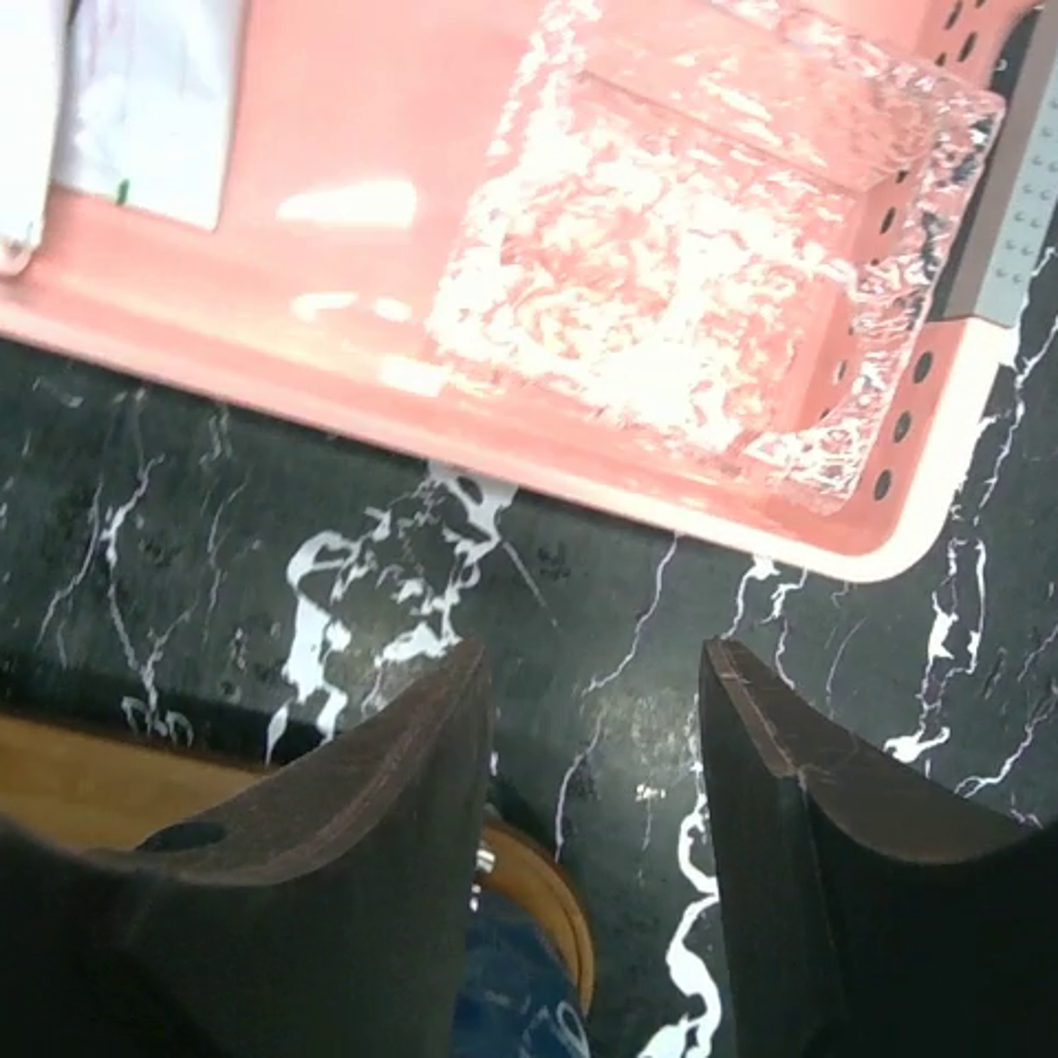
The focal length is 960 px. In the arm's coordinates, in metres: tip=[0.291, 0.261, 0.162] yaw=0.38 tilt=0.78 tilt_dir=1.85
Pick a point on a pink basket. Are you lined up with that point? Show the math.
Pink basket: pixel (285, 314)
Spot straight below the gripper: (529, 551)
Offset right in the picture ≈ -0.068 m
Offset up in the picture ≈ 0.070 m
Picture right, in the arm's axes = (cos(yaw), sin(yaw)) = (cos(0.38), sin(0.38)) = (0.929, 0.371)
Picture up, in the arm's axes = (-sin(yaw), cos(yaw)) = (-0.371, 0.929)
Move = offset right × picture right + offset up × picture up = -0.068 × (0.929, 0.371) + 0.070 × (-0.371, 0.929) = (-0.089, 0.040) m
Target = tip + move = (0.291, 0.261) + (-0.089, 0.040) = (0.202, 0.301) m
Length of the move = √((-0.089)² + 0.040²) = 0.098 m
Lined up (within 0.02 m)? 0.098 ≥ 0.02, so no
